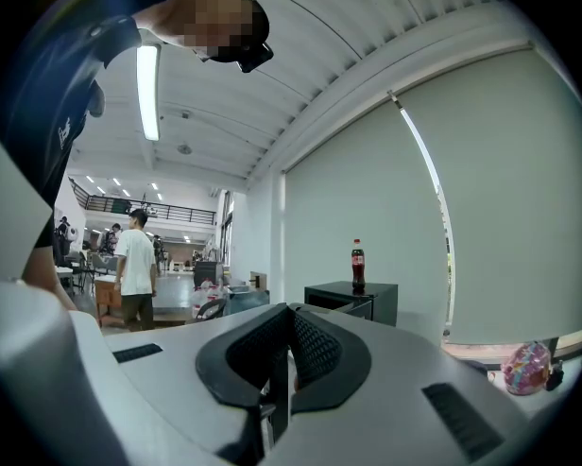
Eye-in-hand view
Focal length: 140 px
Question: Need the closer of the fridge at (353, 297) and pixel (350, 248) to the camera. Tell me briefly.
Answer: The fridge at (353, 297) is closest.

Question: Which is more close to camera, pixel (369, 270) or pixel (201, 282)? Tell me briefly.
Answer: Pixel (369, 270) sits closer.

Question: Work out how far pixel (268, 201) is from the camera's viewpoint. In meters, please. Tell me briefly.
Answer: About 2.05 m.

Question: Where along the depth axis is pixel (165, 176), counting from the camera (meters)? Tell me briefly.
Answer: Somewhere near 2.08 m.

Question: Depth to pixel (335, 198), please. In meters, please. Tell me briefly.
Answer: Around 1.33 m.

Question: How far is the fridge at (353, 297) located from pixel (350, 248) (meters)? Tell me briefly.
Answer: roughly 0.72 m

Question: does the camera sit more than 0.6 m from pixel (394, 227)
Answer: yes

